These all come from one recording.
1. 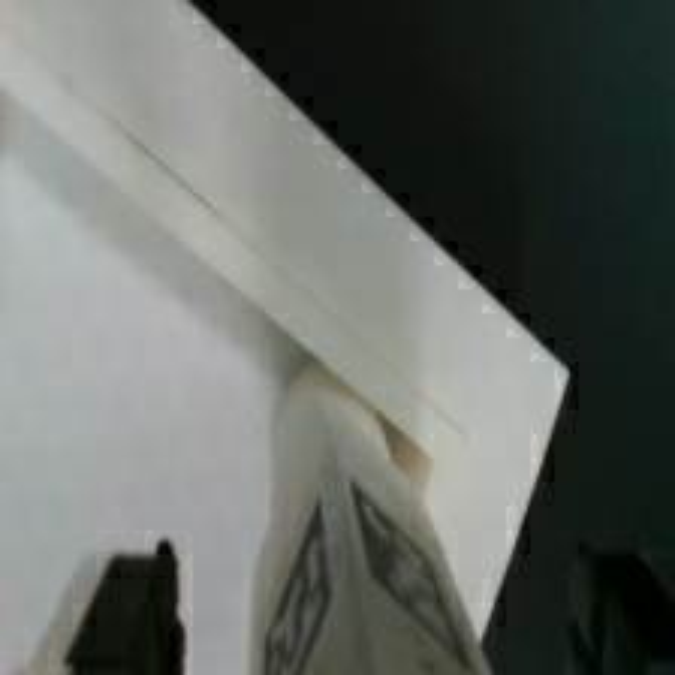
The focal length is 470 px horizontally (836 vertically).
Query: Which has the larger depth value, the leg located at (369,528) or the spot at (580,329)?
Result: spot at (580,329)
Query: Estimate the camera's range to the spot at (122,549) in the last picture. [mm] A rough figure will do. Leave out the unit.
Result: 140
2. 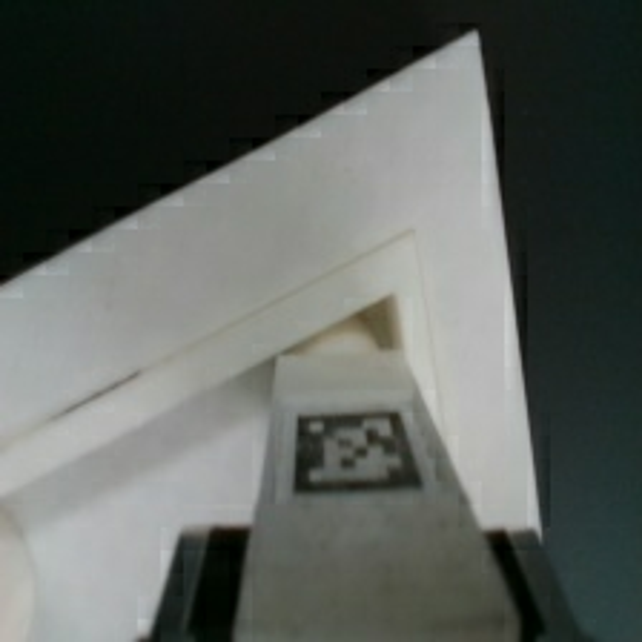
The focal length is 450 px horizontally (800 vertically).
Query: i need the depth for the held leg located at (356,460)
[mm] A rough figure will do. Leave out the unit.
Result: 72
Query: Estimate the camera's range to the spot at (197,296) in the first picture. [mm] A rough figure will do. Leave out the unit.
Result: 132
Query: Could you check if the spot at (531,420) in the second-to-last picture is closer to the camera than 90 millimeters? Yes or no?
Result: no
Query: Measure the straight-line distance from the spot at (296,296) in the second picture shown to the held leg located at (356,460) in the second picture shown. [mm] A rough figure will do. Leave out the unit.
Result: 39
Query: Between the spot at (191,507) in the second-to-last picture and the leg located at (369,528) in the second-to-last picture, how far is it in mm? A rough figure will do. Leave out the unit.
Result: 77
